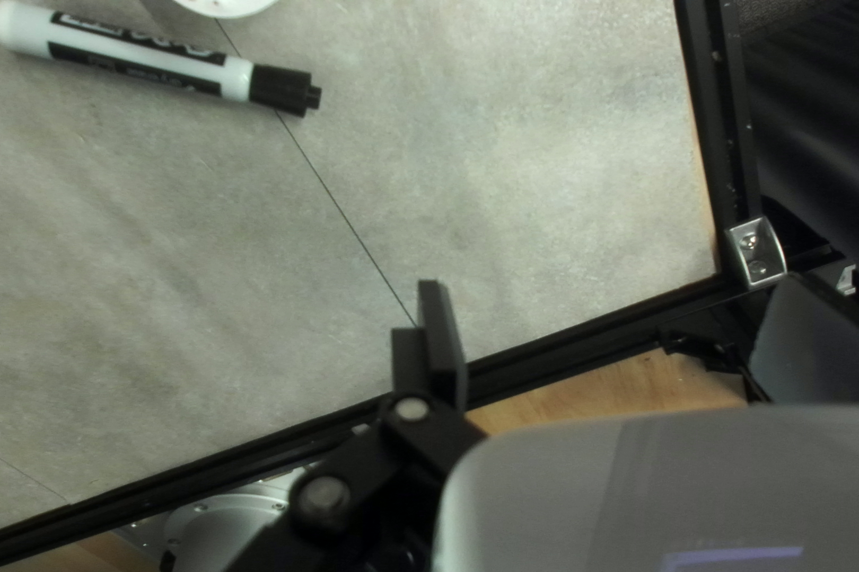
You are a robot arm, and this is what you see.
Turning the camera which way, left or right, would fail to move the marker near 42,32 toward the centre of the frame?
Right.
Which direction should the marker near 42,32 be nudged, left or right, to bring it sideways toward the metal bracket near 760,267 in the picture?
Right.
